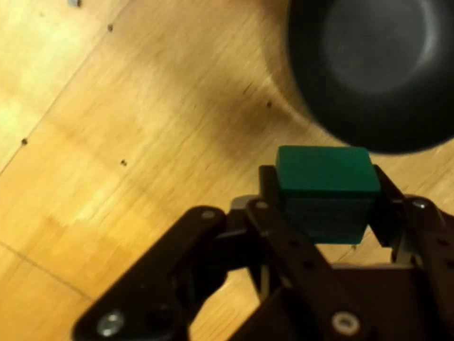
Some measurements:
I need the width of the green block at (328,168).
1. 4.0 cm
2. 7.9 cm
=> 1
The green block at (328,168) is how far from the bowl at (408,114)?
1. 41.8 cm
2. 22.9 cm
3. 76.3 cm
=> 2
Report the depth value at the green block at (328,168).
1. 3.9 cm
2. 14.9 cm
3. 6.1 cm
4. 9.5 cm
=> 2
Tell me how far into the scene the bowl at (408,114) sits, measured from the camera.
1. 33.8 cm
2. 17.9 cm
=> 1
